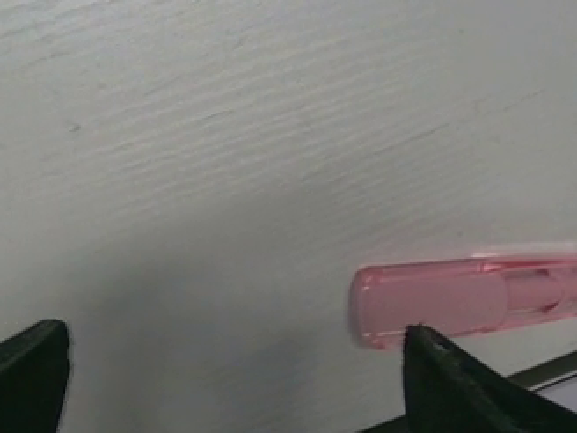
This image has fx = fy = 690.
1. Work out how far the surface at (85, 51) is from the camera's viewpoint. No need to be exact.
20 centimeters.
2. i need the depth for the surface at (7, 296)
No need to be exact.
21 centimeters.
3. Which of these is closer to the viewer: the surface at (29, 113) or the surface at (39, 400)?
The surface at (39, 400).
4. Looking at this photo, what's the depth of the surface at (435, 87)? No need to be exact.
22 centimeters.
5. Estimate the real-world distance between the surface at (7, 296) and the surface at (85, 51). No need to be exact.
8 centimeters.
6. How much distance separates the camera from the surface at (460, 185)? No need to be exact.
23 centimeters.
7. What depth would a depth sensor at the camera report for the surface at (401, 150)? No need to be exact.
22 centimeters.
